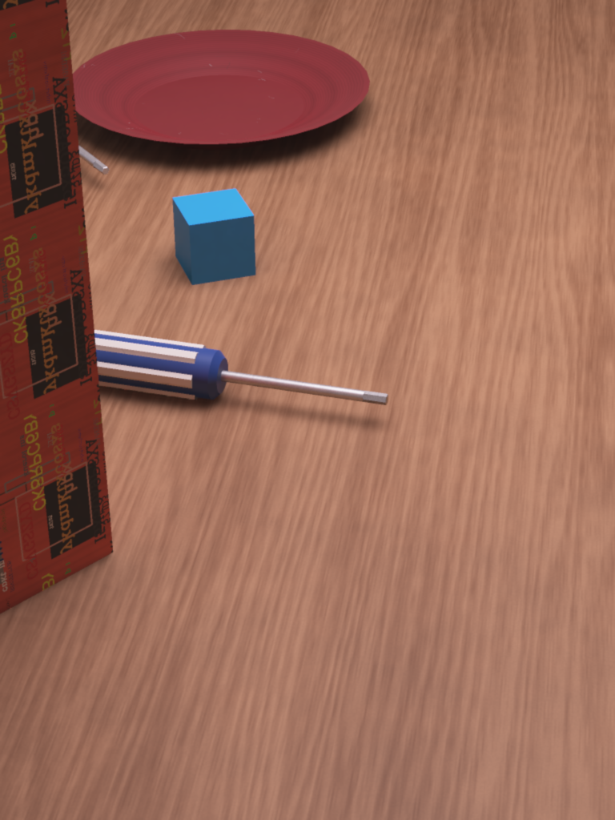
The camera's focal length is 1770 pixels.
Input: Estimate, in the real 3D scene, the distance from the plate at (219, 87) to the screwdriver at (190, 371).
Output: 34.9 centimetres
Input: Report the depth value at the point at (287, 230).
Output: 89.6 centimetres
Input: How far into the scene is the point at (81, 416), counting from the camera?
Output: 62.6 centimetres
Input: please estimate depth for the plate at (219, 87)
Output: 104.8 centimetres
